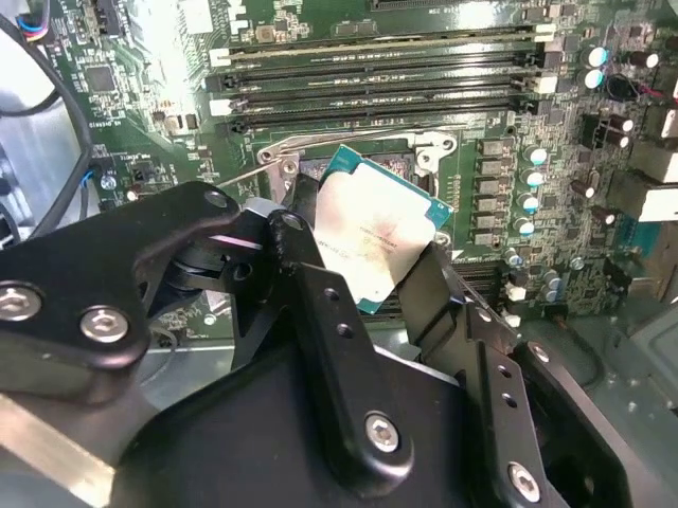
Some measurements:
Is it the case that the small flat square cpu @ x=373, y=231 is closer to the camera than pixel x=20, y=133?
yes
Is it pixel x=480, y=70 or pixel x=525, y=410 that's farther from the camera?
Probably pixel x=480, y=70.
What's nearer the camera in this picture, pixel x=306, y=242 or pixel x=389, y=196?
Closer: pixel x=306, y=242
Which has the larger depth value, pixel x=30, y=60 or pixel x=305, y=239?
Pixel x=30, y=60, by depth.
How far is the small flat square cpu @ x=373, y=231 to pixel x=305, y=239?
Straight line: 4.2 centimetres.
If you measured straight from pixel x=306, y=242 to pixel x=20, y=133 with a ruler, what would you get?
They're about 21.7 centimetres apart.
